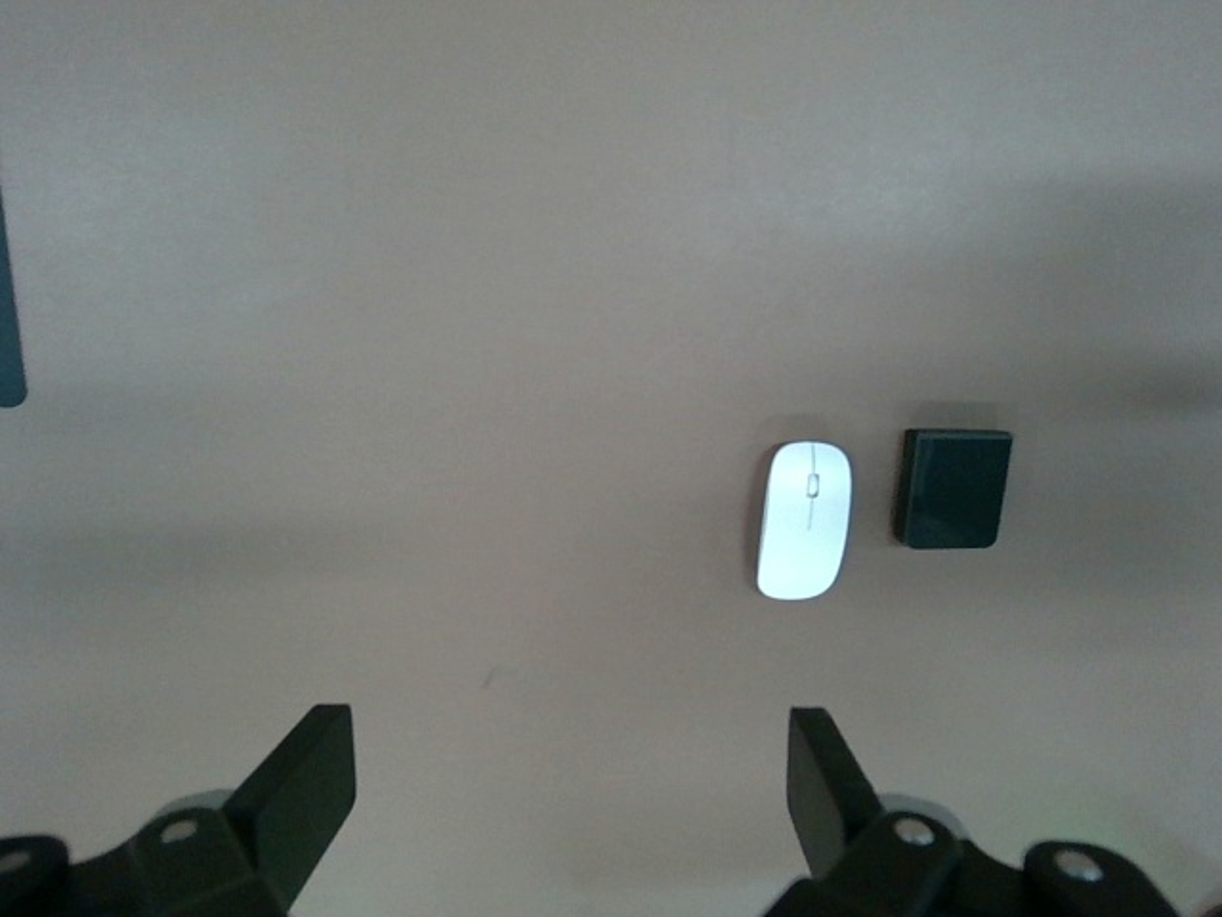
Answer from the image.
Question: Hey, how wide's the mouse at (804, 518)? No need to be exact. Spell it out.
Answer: six centimetres

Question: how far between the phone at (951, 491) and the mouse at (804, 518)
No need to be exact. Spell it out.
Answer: eleven centimetres

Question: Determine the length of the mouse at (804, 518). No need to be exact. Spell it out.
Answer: eleven centimetres

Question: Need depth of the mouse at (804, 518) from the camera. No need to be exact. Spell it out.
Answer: forty-nine centimetres

